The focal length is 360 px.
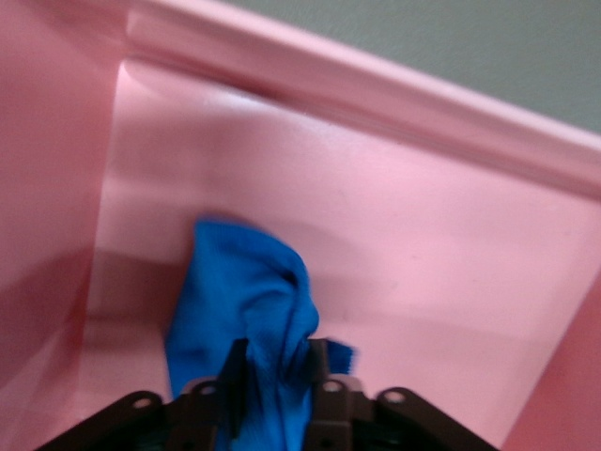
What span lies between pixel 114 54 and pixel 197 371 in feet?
0.501

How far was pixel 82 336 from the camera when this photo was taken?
0.196 meters

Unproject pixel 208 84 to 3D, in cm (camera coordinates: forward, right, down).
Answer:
(16.3, -4.3, -6.5)

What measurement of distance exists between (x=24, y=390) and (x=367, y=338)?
0.175 metres

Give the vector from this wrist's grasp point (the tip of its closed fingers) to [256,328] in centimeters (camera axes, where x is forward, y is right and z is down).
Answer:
(-1.6, -0.8, -1.9)

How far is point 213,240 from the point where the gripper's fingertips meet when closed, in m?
0.062

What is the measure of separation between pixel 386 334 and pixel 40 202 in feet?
0.606

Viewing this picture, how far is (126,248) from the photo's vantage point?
0.184 metres

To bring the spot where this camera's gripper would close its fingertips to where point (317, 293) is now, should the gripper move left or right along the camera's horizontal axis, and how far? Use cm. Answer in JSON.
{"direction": "right", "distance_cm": 1.9}

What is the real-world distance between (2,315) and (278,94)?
144mm

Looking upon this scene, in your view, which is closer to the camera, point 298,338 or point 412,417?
point 412,417

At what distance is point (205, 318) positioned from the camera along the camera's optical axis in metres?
0.176

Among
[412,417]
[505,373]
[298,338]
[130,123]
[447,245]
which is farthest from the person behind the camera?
[505,373]

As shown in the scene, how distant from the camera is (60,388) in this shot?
19.4cm

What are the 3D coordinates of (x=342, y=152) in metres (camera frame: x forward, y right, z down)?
(0.179, 0.019, -0.037)

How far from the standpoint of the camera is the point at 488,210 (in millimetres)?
198

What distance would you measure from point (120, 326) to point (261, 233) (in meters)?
0.097

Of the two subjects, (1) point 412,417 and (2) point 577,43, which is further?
(2) point 577,43

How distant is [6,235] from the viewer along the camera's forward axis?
131mm

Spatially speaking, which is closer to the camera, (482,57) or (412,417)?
(412,417)

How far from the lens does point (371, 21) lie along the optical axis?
0.528 ft

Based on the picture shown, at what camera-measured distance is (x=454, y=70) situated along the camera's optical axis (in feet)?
0.562

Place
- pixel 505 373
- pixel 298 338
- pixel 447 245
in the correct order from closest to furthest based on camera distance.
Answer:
pixel 298 338
pixel 447 245
pixel 505 373

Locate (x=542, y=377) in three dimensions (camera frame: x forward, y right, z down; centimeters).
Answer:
(24.1, 16.0, 10.1)

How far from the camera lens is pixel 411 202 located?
191mm

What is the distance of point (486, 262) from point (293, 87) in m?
0.146

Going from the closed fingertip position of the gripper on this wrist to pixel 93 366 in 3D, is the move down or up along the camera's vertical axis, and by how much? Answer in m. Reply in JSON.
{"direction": "down", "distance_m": 0.019}
